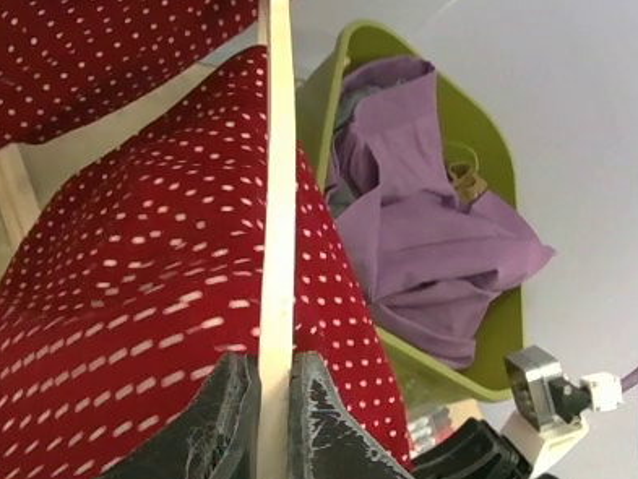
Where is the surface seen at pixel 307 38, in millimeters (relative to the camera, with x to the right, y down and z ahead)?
(-15, -254, 887)

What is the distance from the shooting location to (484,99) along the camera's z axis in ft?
2.983

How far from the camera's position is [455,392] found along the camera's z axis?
0.613 meters

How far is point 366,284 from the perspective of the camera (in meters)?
0.593

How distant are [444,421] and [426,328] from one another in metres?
0.188

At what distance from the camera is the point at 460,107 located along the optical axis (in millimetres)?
836

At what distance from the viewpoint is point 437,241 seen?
0.649 metres

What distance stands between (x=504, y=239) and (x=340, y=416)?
611 mm

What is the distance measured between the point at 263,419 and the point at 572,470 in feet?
2.771

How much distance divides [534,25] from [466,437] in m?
0.599

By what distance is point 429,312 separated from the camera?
25.69 inches

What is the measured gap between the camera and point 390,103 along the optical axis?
69.7cm

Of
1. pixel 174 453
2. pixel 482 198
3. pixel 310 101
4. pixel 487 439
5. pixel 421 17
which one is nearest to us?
pixel 174 453

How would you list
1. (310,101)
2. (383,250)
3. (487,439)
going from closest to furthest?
(487,439), (383,250), (310,101)

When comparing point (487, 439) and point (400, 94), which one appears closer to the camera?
point (487, 439)

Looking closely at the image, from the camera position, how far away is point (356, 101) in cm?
68.0

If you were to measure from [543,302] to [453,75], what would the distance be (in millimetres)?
323

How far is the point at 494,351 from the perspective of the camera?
71.7 centimetres

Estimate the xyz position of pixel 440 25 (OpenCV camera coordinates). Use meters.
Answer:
(0.165, -0.291, 0.951)

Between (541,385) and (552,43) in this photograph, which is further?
(552,43)

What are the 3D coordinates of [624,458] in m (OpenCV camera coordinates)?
(0.353, 0.254, 0.801)

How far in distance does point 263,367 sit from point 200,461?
42 mm

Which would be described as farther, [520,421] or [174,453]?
[520,421]
